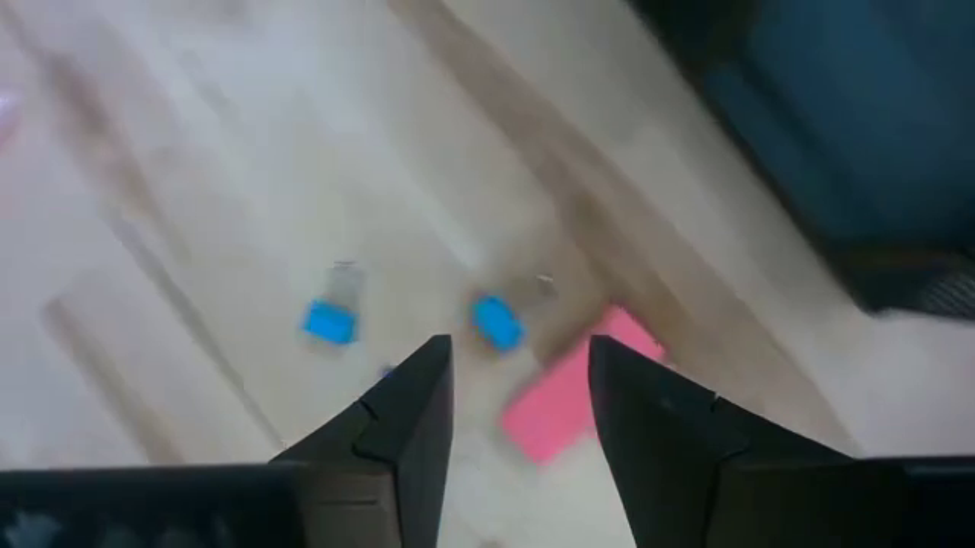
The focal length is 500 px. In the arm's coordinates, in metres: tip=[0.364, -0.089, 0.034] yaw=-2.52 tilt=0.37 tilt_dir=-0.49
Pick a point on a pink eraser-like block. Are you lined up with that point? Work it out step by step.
Pink eraser-like block: pixel (546, 419)
Going straight down, the gripper lands at: (545, 328)
Gap right in the picture ≈ 0.001 m
Gap up in the picture ≈ -0.026 m
Picture right, in the arm's axes = (cos(yaw), sin(yaw)) = (cos(-2.52), sin(-2.52)) = (-0.813, -0.582)
Picture up, in the arm's axes = (-sin(yaw), cos(yaw)) = (0.582, -0.813)
Move = gap right × picture right + gap up × picture up = 0.001 × (-0.813, -0.582) + (-0.026) × (0.582, -0.813) = (-0.016, 0.021) m
Goal = tip + move = (0.364, -0.089) + (-0.016, 0.021) = (0.348, -0.068) m
Distance to move = √((-0.016)² + 0.021²) = 0.026 m
Lined up (within 0.02 m)? 0.026 ≥ 0.02, so no
